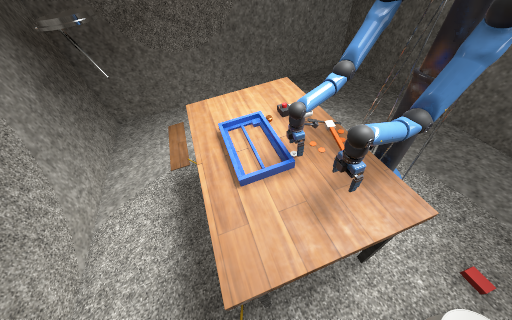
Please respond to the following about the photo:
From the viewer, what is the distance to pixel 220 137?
48.88 inches

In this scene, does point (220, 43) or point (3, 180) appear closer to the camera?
point (3, 180)

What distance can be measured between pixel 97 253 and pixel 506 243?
3.148 meters

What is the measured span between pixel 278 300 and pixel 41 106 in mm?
2505

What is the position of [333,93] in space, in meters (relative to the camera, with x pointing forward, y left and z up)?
(0.880, -0.355, 0.304)

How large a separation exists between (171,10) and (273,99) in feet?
6.234

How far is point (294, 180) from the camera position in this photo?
957 millimetres

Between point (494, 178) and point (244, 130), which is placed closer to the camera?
point (244, 130)

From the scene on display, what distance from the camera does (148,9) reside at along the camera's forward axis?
2199 millimetres

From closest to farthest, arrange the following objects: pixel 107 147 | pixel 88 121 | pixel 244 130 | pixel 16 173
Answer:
pixel 244 130 → pixel 16 173 → pixel 88 121 → pixel 107 147

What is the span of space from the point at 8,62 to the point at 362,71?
13.370ft

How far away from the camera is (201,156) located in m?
1.144

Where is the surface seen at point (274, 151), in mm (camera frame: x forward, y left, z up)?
(1105, -106, 49)

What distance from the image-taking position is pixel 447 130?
7.008 ft

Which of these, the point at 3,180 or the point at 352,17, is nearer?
the point at 3,180

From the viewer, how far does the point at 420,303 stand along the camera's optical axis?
1201mm

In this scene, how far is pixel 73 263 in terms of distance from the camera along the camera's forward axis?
149.3 centimetres

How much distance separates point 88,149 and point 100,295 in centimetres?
146.5

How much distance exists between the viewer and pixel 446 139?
2052 millimetres

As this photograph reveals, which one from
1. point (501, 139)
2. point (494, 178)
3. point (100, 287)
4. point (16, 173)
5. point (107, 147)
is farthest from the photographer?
point (107, 147)

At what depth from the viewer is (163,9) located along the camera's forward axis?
2242mm

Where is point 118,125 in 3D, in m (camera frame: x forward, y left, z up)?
(2.930, 2.094, 0.525)

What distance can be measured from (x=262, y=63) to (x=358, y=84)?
60.16 inches
